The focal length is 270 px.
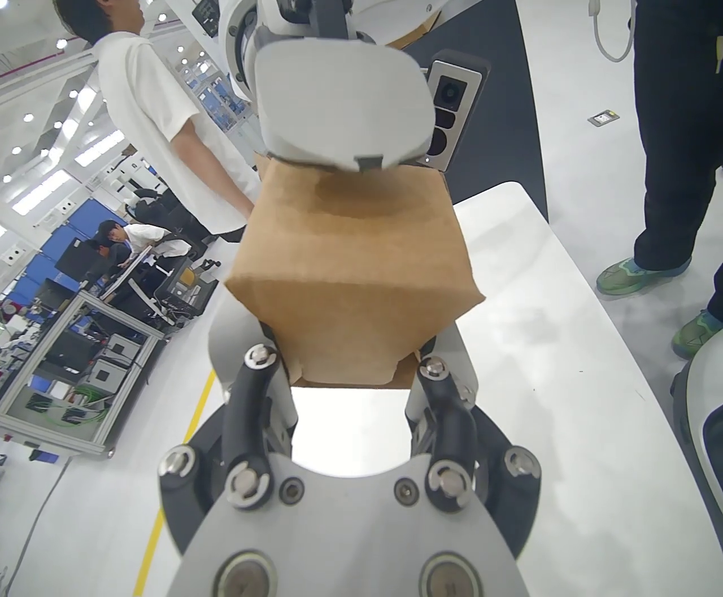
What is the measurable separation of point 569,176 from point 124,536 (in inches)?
130.48

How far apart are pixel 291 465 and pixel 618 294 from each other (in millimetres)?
1235

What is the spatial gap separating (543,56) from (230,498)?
3.36 m

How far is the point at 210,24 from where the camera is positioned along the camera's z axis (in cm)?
479.2

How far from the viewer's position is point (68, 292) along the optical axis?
2.58 m

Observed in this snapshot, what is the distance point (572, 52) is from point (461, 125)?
3.02 m

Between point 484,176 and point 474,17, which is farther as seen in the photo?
point 484,176

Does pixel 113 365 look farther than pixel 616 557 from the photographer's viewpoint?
Yes

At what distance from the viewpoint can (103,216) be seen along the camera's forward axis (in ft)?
18.72

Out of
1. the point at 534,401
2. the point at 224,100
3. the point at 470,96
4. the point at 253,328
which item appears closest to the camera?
the point at 253,328

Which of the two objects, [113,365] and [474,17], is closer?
[474,17]

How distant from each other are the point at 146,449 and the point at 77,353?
153.6 cm

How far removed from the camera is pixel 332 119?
0.223 ft

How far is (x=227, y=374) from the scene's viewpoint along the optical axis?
8.3 cm

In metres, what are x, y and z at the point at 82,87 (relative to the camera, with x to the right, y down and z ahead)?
(-5.569, -4.413, 4.890)

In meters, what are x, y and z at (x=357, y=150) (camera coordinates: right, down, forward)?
(0.001, -0.038, 0.067)

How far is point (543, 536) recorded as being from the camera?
0.779 feet

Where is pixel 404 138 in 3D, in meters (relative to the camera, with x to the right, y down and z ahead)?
(0.013, -0.042, 0.068)

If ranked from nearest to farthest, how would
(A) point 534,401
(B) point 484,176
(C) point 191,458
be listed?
1. (C) point 191,458
2. (A) point 534,401
3. (B) point 484,176

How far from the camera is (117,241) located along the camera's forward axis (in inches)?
105.67

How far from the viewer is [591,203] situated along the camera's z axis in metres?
1.14

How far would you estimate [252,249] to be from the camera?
0.243 ft

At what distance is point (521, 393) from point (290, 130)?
0.37 meters
